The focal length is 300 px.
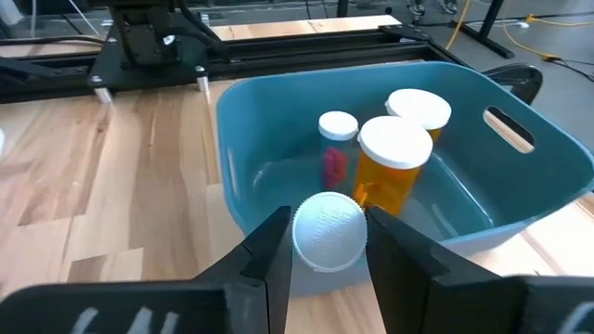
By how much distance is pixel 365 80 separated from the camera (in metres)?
0.243

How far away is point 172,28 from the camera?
33.2cm

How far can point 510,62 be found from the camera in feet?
8.010

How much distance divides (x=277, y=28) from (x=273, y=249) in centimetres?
48.9

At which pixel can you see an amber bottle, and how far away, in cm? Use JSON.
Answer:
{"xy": [393, 167], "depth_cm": 18.5}

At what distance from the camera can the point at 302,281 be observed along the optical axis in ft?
0.549

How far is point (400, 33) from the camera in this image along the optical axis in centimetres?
45.0

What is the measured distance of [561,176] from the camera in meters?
0.178

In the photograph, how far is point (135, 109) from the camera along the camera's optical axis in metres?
0.326

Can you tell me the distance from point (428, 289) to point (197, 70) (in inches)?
13.60

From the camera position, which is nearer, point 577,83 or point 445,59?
point 445,59

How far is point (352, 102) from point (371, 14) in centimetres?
311.9

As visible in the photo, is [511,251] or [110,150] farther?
[110,150]

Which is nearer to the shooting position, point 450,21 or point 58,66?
point 58,66

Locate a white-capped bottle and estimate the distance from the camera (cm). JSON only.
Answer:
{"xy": [329, 231], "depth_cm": 10.1}

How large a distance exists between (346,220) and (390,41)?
425mm

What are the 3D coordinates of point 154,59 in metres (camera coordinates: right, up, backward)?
(-0.167, 0.120, -0.333)

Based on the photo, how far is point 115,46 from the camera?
0.371m

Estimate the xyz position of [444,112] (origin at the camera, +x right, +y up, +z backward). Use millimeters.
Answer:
(100, 39, -215)
